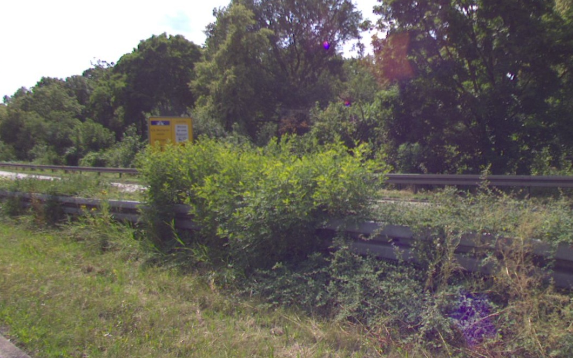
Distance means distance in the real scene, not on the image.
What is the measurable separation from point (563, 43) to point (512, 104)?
274 centimetres

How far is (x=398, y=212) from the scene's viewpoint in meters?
4.43

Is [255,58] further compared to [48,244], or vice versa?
[255,58]

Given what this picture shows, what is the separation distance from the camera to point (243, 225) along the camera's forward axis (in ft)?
18.4

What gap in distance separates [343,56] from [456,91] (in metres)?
34.0

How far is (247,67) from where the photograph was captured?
40755 mm

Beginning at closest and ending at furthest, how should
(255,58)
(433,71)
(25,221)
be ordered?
(25,221)
(433,71)
(255,58)

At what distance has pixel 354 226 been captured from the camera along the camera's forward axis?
4.60 meters

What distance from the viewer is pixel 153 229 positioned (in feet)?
23.1

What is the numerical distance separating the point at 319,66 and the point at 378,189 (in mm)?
45483

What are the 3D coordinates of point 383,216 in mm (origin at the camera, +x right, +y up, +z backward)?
(819, -306, -4473)

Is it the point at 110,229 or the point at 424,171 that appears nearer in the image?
the point at 110,229

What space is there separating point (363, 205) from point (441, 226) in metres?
1.08

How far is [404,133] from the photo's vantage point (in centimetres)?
2118

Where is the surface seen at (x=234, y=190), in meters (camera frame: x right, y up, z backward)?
(-0.53, -0.12, -5.82)

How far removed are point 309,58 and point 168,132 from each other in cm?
1573

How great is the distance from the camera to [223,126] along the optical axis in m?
39.0

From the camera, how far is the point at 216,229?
588 cm

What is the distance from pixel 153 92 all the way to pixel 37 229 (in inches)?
2821

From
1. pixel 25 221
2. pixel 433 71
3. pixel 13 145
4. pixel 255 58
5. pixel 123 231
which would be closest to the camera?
pixel 123 231

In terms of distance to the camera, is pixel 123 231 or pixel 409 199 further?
pixel 123 231

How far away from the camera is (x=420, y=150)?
19.0 meters

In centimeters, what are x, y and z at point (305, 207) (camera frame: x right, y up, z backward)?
(18, -24, -478)
